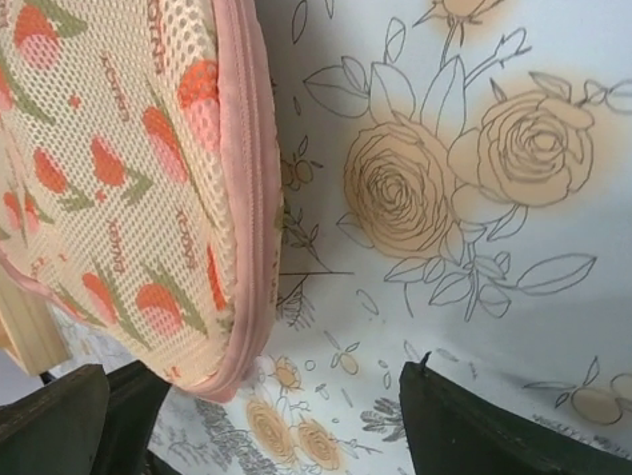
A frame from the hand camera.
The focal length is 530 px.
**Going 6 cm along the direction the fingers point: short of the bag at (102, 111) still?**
yes

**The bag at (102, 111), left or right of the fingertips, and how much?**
left by 0.052 m

